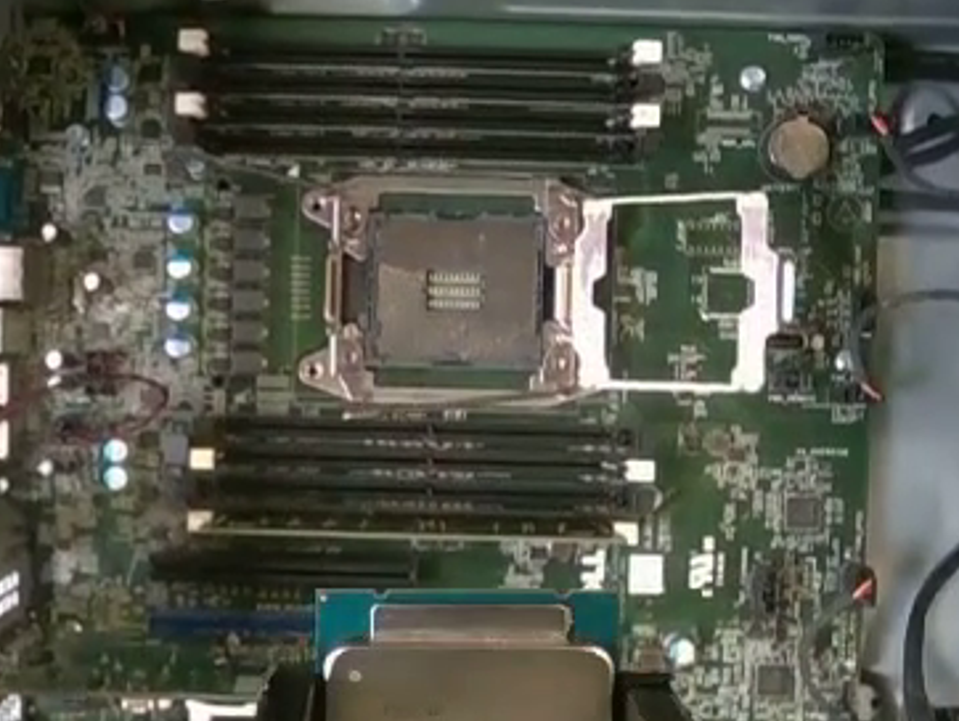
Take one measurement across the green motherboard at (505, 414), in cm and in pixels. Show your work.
Physical size ≈ 28.1 cm
Opposite edges: (45, 412), (866, 416)
Size in pixels = sqrt((866 - 45)^2 + (416 - 412)^2) = 821 px
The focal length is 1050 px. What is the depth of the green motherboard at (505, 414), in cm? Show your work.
Depth = focal length * physical size / size in pixels = 1050 * 28.1 / 821 = 35.9 cm
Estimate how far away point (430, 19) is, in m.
0.354
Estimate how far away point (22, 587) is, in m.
0.352
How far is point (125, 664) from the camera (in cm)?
31.3
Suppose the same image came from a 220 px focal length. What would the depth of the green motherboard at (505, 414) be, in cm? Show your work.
Depth = focal length * physical size / size in pixels = 220 * 28.1 / 821 = 7.5 cm
